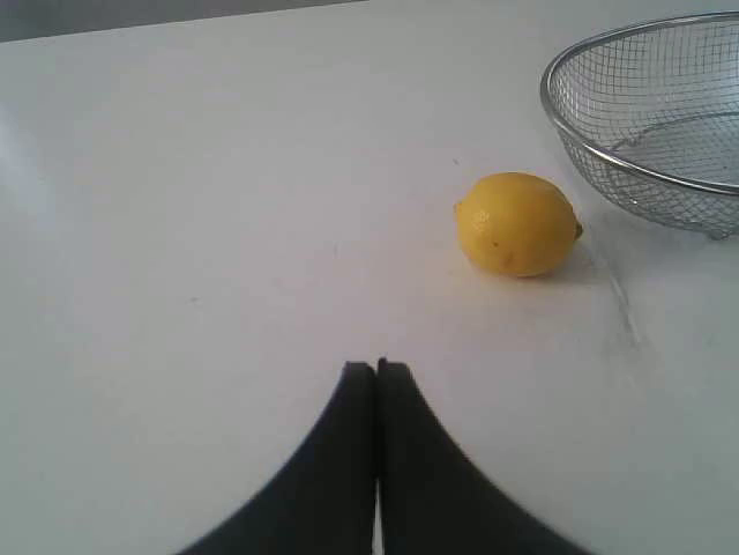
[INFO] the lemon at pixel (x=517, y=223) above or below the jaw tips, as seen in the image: above
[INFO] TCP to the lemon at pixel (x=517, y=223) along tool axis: 165 mm
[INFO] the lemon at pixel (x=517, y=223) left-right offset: 72 mm to the right
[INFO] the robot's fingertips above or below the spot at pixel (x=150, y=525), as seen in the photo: above
